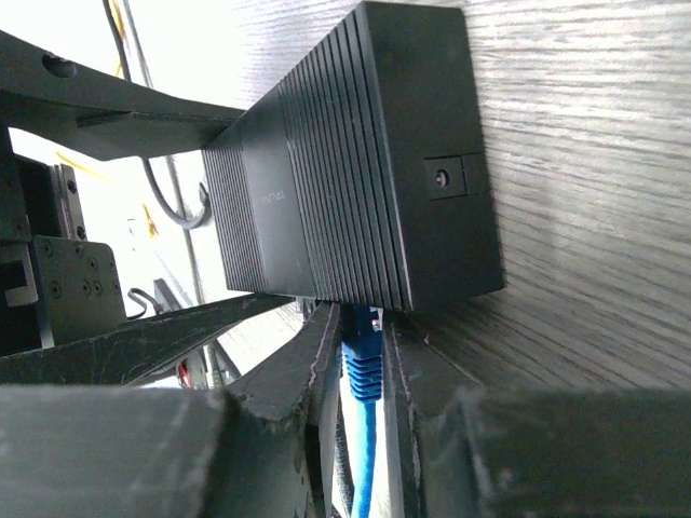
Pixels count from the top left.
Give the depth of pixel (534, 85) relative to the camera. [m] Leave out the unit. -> 0.094
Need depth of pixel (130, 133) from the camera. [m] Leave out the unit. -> 0.180
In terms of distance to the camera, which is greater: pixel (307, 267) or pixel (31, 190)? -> pixel (31, 190)
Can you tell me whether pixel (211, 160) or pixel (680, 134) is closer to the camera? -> pixel (680, 134)
